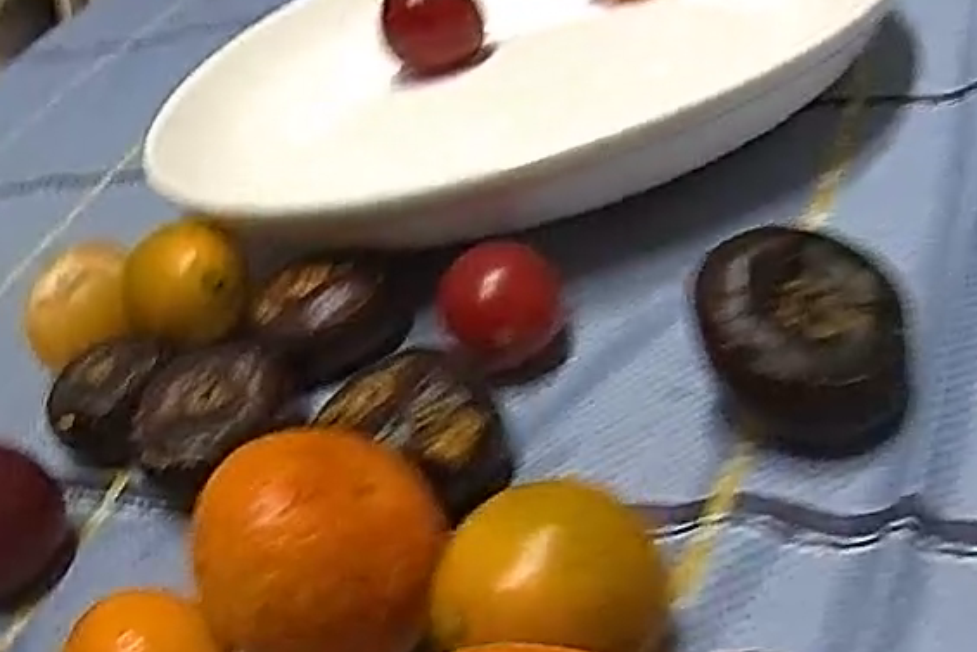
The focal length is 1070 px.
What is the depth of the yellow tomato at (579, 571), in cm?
16.6
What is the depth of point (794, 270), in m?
0.196
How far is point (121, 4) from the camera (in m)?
0.702
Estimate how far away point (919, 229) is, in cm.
23.7
